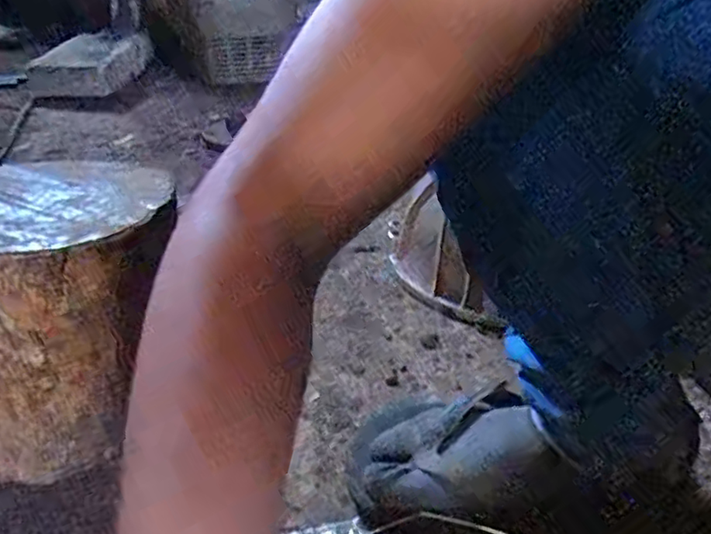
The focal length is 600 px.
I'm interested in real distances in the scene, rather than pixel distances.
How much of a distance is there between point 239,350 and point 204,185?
83mm

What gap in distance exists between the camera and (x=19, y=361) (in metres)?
0.419

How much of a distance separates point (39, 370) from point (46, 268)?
0.085m

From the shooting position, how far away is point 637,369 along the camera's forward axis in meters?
0.401

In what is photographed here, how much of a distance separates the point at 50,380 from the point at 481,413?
326 millimetres

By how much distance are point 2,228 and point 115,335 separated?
0.351 ft

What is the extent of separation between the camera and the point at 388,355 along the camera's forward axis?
2.037 feet

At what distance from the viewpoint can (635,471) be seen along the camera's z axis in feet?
1.345

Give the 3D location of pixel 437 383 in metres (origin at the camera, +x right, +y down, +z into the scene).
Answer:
(0.079, 0.112, 0.587)

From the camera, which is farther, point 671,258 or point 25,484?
point 25,484

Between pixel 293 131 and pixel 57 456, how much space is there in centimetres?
34.7

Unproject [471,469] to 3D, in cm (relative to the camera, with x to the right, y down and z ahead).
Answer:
(8.3, 14.6, 43.9)

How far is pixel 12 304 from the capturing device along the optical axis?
0.395 meters

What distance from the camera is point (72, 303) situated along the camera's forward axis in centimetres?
41.2

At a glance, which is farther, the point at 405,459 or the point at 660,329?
the point at 405,459

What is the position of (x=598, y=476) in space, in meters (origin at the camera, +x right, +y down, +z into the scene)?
(0.165, 0.143, 0.417)

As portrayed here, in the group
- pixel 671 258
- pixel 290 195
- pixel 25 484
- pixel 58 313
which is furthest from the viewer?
pixel 25 484

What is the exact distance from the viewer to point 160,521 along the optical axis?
22.5cm

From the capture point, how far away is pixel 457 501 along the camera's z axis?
1.418 ft

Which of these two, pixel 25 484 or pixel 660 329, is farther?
pixel 25 484

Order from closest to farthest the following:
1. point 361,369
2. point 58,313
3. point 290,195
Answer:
1. point 290,195
2. point 58,313
3. point 361,369

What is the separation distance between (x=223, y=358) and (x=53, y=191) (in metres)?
0.294

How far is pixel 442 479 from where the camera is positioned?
43.9 cm
